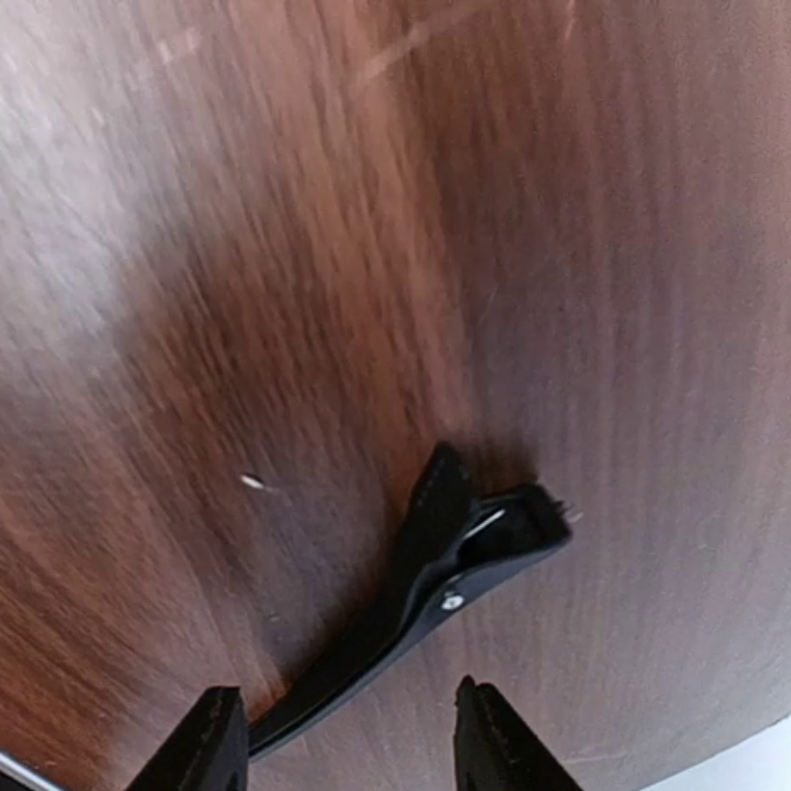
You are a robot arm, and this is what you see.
The thin black two-pronged clip at [463, 543] lies roughly 3.8 cm from the fingertips.
